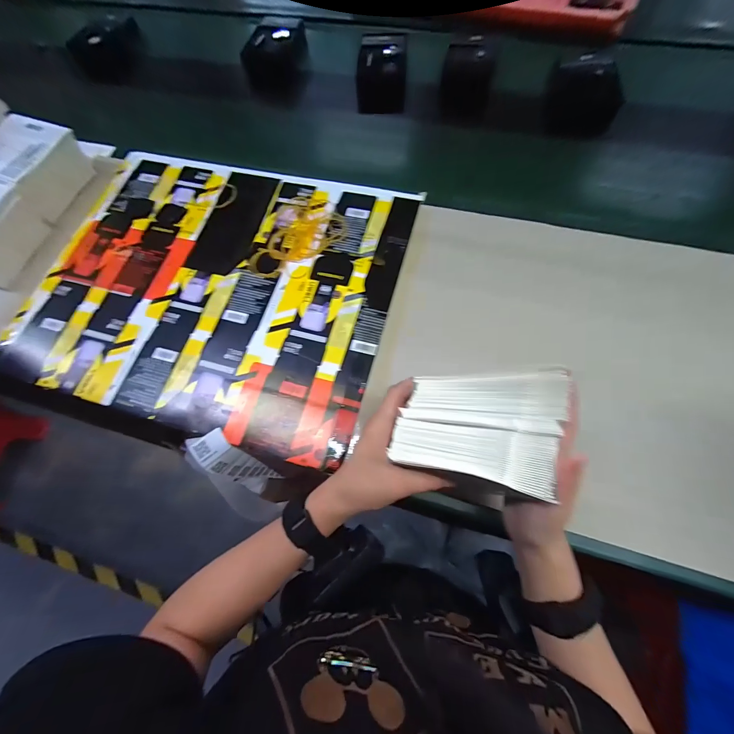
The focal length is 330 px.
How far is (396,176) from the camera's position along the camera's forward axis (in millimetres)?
688

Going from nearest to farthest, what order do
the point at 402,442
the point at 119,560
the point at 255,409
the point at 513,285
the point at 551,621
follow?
the point at 402,442, the point at 551,621, the point at 255,409, the point at 513,285, the point at 119,560

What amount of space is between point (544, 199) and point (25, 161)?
813 mm

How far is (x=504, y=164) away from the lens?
0.617 meters

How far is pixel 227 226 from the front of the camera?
49.1 cm

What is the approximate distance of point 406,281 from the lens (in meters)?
0.442

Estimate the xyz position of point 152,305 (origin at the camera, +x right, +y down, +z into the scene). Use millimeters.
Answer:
(-292, -84, 454)

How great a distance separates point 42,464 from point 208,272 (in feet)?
4.468

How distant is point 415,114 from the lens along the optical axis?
0.615 m

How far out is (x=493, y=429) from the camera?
0.237 m

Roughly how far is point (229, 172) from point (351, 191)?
0.203 meters

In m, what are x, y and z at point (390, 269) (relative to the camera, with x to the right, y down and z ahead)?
(0.032, -0.130, 0.443)

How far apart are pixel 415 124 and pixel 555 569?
716 millimetres

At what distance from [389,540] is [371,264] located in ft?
1.219

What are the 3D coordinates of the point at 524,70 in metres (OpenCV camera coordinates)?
(0.262, -0.494, 0.555)

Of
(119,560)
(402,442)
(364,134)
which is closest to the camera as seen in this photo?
(402,442)

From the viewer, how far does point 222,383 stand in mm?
406

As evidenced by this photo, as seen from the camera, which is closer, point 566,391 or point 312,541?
point 566,391

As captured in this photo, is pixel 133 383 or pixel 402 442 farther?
pixel 133 383

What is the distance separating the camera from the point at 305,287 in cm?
44.4

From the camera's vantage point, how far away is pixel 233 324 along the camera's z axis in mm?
433

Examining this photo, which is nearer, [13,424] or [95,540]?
[95,540]

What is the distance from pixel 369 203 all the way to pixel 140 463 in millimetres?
1262
